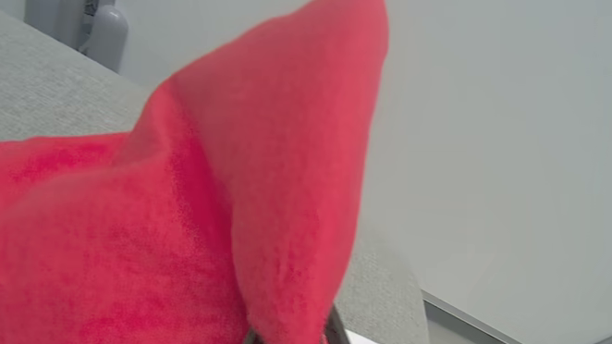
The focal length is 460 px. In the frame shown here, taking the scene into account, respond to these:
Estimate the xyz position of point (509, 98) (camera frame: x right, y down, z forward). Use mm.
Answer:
(234, -83, 545)

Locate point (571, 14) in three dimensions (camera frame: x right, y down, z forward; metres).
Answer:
(0.266, -0.157, 0.482)

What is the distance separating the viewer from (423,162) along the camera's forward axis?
616 millimetres

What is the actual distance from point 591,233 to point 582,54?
0.895 feet

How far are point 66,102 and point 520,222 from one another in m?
0.595

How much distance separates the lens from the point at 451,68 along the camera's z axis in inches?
21.13

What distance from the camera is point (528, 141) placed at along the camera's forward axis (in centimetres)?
57.4

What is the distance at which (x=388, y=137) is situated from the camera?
0.601m

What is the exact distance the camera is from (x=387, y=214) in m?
0.676

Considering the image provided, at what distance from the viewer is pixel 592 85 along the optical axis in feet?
1.708

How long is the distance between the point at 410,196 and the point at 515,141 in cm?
15.0

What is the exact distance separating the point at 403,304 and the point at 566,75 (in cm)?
35.8

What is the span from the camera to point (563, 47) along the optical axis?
50.3 centimetres

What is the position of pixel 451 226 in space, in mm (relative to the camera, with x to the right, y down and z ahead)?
(214, 80, 673)

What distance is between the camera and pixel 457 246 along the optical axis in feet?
2.275

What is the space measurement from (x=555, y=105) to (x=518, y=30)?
0.341 ft

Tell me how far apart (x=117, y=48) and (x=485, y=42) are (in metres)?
0.434

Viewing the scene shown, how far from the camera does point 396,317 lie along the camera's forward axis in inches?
11.62
